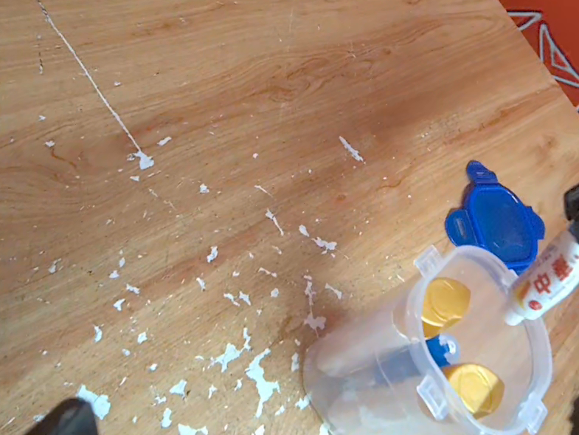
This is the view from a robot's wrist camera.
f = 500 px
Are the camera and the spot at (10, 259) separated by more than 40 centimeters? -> No
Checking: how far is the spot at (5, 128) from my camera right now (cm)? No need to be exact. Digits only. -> 32
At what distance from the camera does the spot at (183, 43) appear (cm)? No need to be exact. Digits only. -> 40
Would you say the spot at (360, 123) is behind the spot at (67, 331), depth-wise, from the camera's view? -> Yes
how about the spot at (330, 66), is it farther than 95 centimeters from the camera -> No
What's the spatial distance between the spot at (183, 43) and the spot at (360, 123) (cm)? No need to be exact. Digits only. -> 17
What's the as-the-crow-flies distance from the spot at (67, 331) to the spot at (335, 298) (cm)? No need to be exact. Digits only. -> 17
